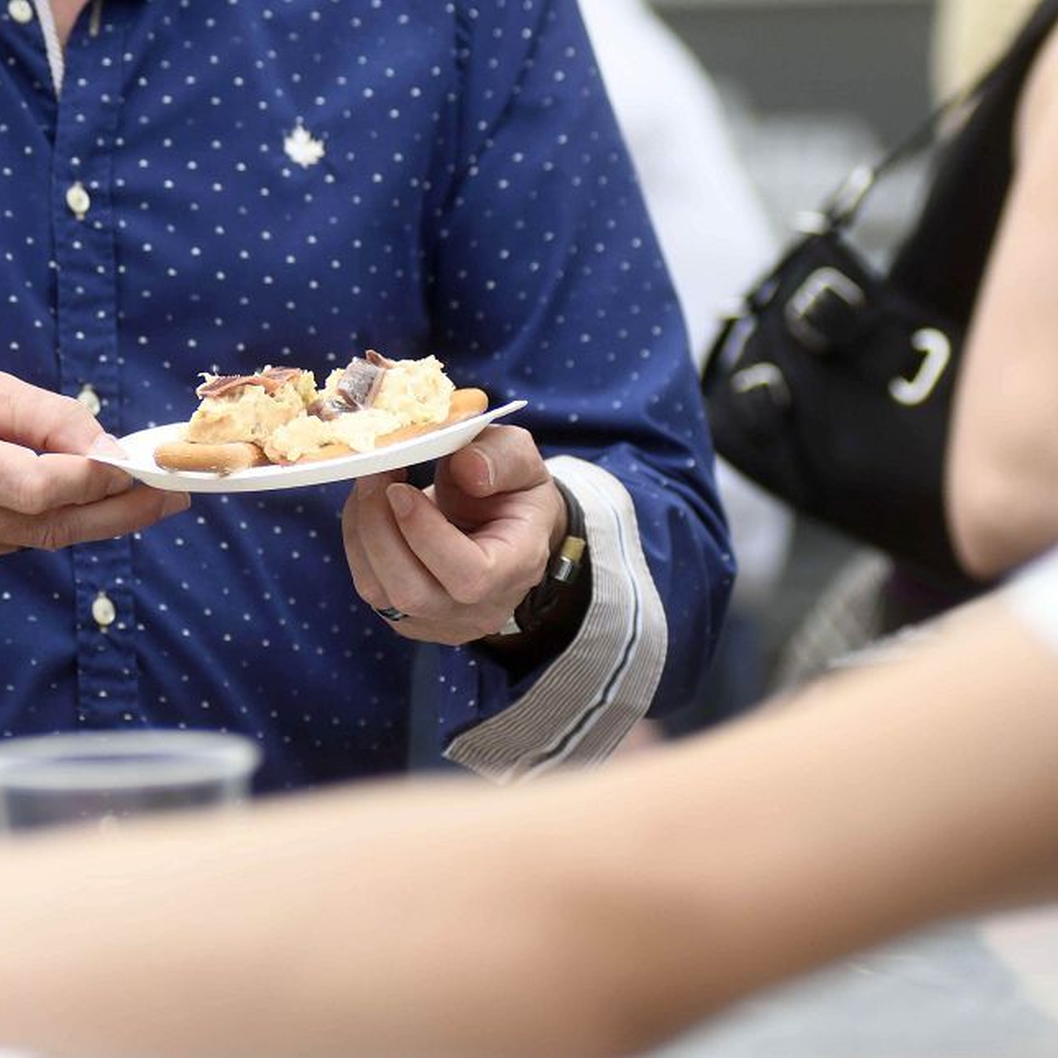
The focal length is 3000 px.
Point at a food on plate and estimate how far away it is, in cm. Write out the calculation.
Pixel: (314, 413)
Endpoints: (153, 452), (483, 393)
Size in the image = √((483 − 153)² + (452 − 393)²) = 335 px
True size ≈ 13.9 cm
Depth = focal length × true size / size in the image = 3000 × 13.9 / 335 = 124.5 cm
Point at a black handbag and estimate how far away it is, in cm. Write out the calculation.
Pixel: (843, 380)
Endpoints: (848, 179), (848, 533)
Size in the image = 533 − 179 = 354 px
True size ≈ 20.2 cm
Depth = focal length × true size / size in the image = 3000 × 20.2 / 354 = 171.2 cm
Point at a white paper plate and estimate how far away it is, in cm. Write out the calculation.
Pixel: (296, 473)
Endpoints: (94, 460), (524, 403)
Size in the image = √((524 − 94)² + (460 − 403)²) = 434 px
True size ≈ 16.9 cm
Depth = focal length × true size / size in the image = 3000 × 16.9 / 434 = 116.8 cm
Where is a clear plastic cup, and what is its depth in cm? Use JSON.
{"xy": [109, 777], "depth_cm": 90.3}
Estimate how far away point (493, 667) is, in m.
1.360
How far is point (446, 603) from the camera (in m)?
1.252
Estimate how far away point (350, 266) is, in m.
1.369
